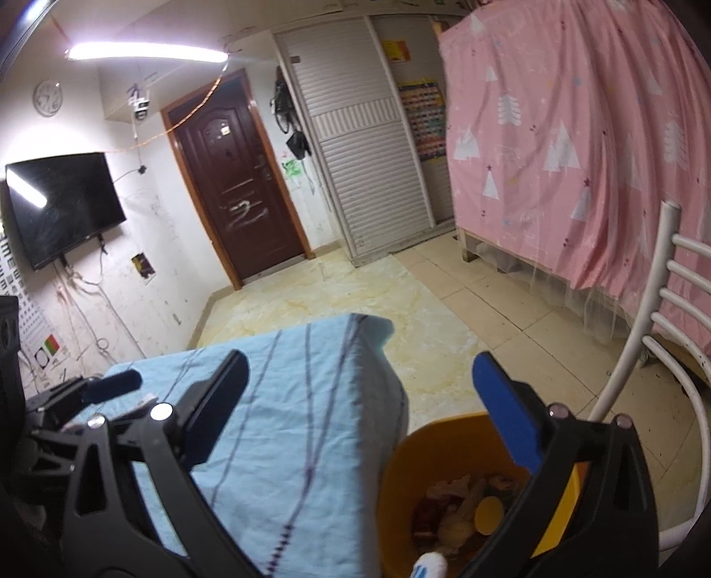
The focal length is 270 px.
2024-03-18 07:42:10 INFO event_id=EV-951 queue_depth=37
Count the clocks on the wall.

There is one clock on the wall.

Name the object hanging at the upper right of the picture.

It is a pink curtain with a pattern of white trees.

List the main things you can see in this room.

There is a cloth-covered table, a yellow bin, a wall-mounted screen, a clock, a dark door, a slatted panel, a pink curtain and parts of a gripper.

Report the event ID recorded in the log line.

The event ID is EV-951.

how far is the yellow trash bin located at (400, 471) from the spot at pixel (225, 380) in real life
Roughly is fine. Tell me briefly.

Close to 0.3 metres.

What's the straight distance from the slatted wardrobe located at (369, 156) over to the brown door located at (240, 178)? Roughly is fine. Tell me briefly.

Around 1.3 metres.

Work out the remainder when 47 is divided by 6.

The remainder is 5.

